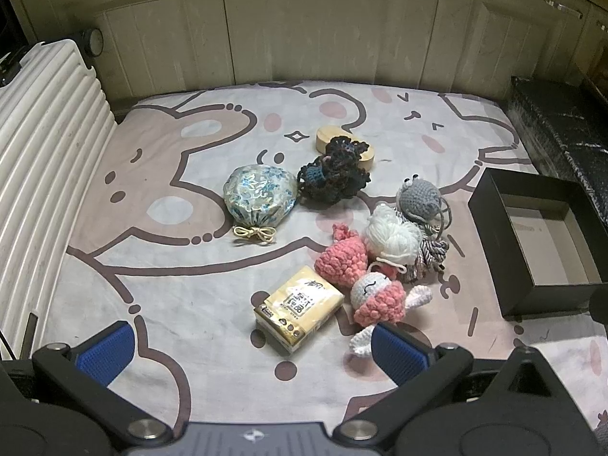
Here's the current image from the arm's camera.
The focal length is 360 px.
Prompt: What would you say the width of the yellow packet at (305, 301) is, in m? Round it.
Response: about 0.08 meters

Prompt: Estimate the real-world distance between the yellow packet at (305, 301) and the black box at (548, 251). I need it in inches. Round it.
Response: about 14 inches

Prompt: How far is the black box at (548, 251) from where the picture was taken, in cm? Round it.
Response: about 37 centimeters

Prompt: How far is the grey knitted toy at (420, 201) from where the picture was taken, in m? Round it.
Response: about 0.37 meters

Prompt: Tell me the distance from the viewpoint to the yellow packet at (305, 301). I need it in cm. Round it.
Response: about 34 centimeters

